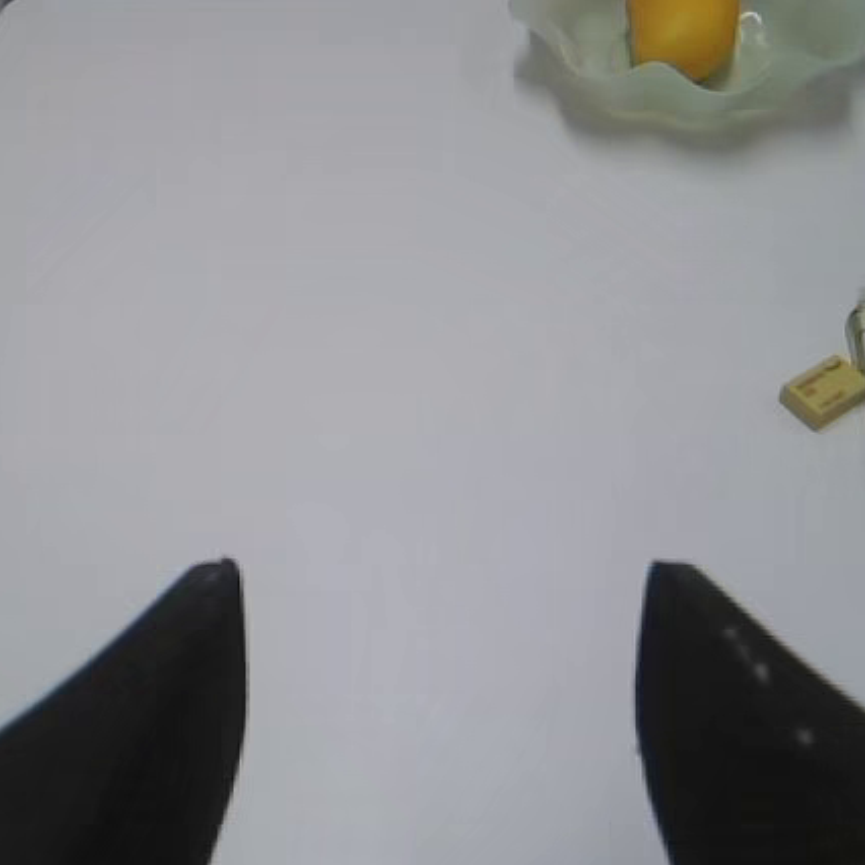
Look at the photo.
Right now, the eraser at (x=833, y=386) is 0.36 metres from the gripper tips.
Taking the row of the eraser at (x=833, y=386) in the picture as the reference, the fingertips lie below it.
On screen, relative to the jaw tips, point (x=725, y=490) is higher.
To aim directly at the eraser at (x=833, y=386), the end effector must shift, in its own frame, down.
